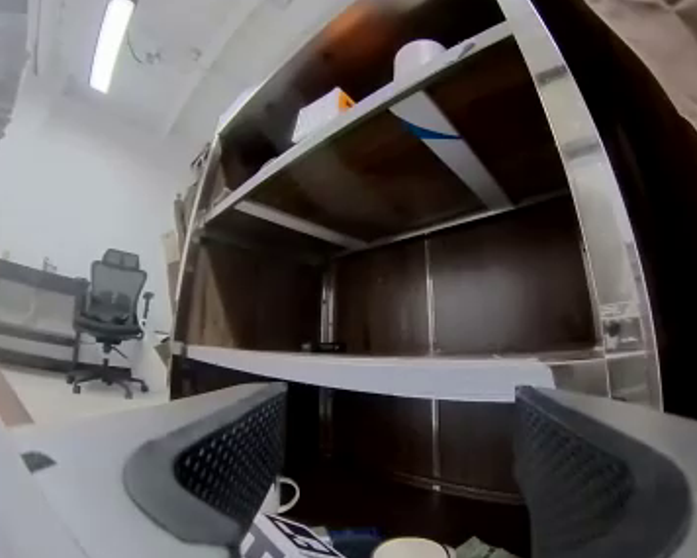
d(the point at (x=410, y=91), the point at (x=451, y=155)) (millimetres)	149
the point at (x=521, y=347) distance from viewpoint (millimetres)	512
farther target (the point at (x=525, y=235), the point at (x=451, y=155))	point at (x=525, y=235)
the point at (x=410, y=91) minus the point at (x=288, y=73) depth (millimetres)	-247
